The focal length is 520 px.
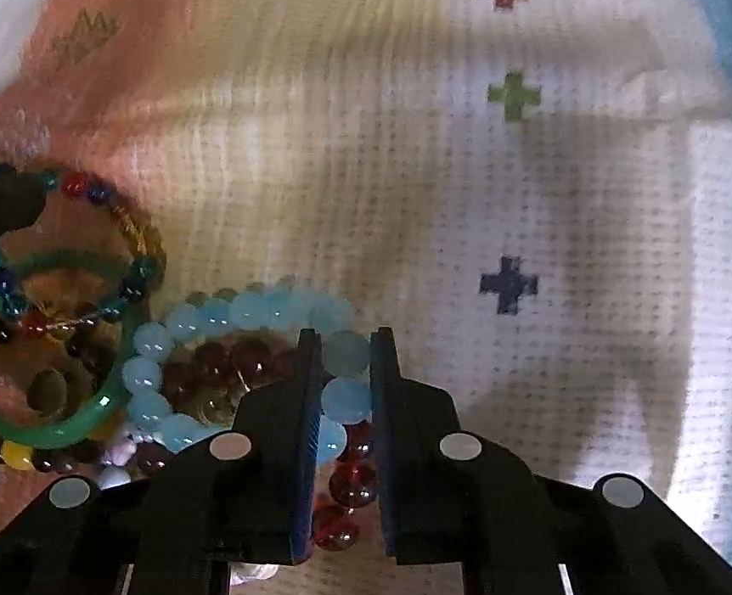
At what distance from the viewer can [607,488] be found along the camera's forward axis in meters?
0.071

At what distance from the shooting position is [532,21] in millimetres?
155

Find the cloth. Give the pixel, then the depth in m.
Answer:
(526, 94), 0.141 m

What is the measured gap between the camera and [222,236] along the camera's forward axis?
0.160 metres

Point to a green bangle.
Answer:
(16,419)

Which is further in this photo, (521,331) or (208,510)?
(521,331)

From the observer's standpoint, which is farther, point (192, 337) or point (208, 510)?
point (192, 337)

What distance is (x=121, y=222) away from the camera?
0.165 metres

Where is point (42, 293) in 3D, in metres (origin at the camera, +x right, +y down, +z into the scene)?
(-0.119, 0.002, 0.168)

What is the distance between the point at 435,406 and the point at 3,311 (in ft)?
0.503

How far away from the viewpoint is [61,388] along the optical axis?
0.156 metres

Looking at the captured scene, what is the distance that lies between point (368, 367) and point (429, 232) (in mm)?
45

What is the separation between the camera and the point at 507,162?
0.473ft

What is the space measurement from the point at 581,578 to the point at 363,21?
17.1cm

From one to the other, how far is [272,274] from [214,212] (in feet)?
0.099

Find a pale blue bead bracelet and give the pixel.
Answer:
[228,311]

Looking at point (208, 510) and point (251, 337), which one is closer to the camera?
point (208, 510)

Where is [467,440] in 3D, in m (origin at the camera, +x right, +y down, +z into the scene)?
(0.017, 0.024, 0.084)

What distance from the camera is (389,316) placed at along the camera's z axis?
0.145 m

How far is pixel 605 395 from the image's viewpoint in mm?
128

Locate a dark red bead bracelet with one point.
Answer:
(346,485)
